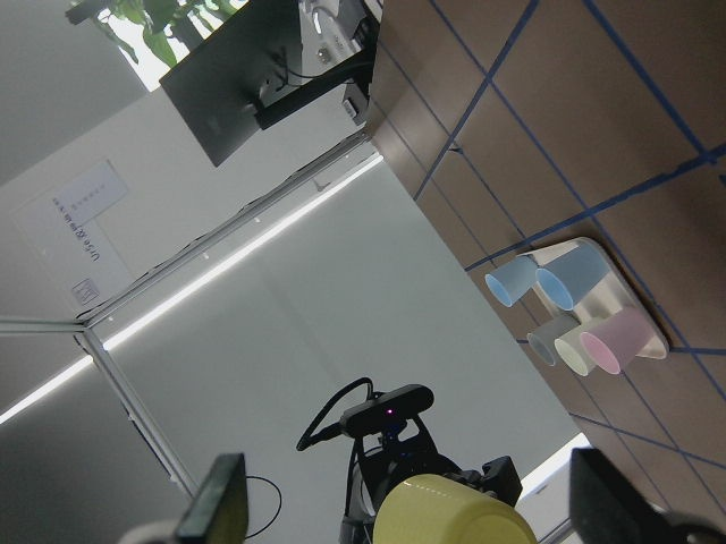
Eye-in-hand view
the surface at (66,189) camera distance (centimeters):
256.2
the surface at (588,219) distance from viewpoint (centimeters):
75.6
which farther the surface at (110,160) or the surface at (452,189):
surface at (110,160)
